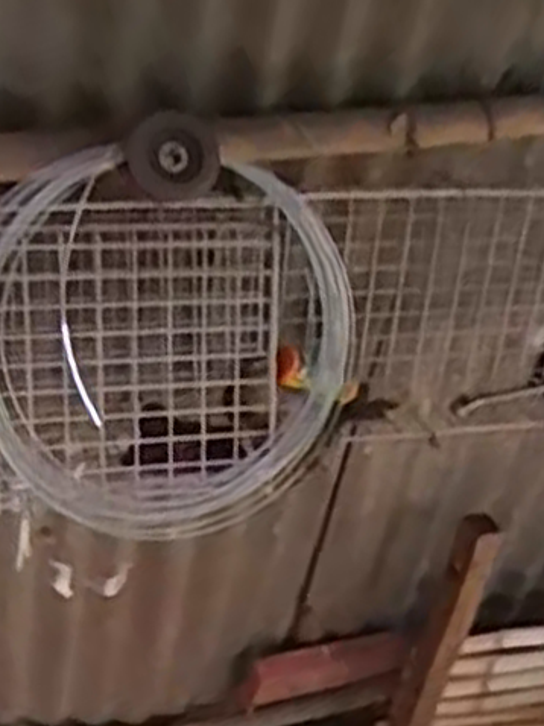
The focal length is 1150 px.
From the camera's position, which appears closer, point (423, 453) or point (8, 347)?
point (8, 347)

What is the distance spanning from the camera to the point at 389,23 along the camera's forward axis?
1.253 metres

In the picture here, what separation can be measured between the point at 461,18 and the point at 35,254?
512 mm

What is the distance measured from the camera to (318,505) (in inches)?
67.57

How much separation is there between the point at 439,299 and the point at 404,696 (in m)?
0.796

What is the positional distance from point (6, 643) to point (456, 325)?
82.3 centimetres

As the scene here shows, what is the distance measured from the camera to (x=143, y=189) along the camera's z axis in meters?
1.181

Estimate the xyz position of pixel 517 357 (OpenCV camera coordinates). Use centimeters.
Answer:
(31.9, -0.4, 154.3)

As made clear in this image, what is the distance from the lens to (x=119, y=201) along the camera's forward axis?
3.882 feet

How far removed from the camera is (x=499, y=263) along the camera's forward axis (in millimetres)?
1464

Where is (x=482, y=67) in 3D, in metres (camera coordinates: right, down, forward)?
(0.228, -0.320, 1.322)

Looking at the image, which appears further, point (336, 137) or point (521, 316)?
point (521, 316)

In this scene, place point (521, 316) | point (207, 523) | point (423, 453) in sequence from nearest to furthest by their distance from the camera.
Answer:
point (207, 523) → point (521, 316) → point (423, 453)

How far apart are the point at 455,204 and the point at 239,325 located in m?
0.312

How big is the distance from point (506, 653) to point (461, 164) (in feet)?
3.156

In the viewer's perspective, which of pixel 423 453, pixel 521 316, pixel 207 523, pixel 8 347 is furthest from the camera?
pixel 423 453

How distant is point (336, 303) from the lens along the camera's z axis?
1.286m

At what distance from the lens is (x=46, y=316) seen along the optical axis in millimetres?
1181

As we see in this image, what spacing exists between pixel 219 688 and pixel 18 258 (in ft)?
3.284

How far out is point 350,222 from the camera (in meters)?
1.353

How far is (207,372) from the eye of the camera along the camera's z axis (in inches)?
49.72

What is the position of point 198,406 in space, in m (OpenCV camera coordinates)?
(-0.081, 0.048, 1.261)

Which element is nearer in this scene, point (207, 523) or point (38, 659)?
point (207, 523)
